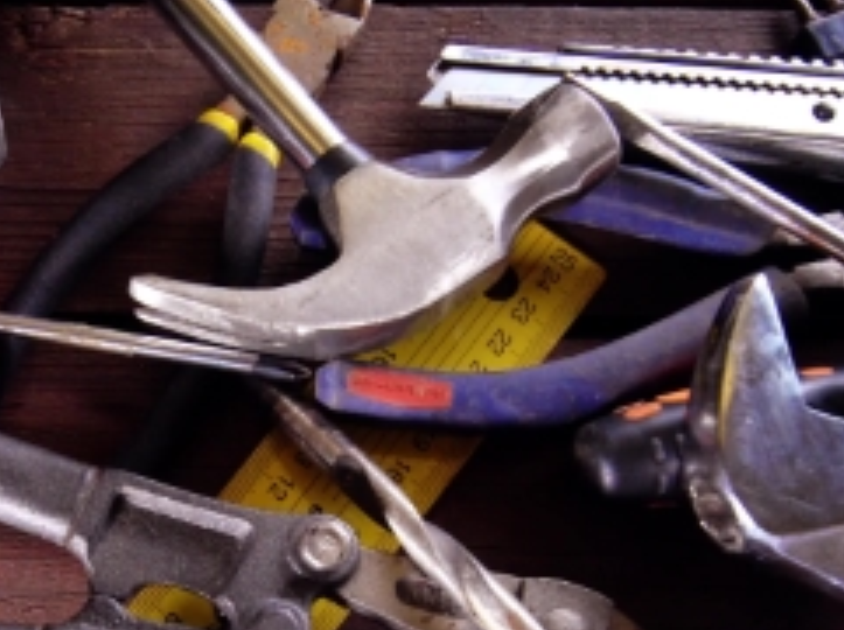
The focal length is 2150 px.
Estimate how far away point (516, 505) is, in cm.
59.0
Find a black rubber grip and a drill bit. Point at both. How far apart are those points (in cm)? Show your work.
Black rubber grip: pixel (229, 274), depth ≈ 57.8 cm
Drill bit: pixel (471, 586), depth ≈ 52.9 cm
Difference in the image plane ≈ 10.2 cm
Depth difference = 57.8 − 52.9 = 4.9 cm
Total distance = √(difference in the image plane² + depth difference²) = √(10.2² + 4.9²) = 11.3 cm
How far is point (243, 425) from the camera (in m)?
0.591
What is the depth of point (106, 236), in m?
0.579
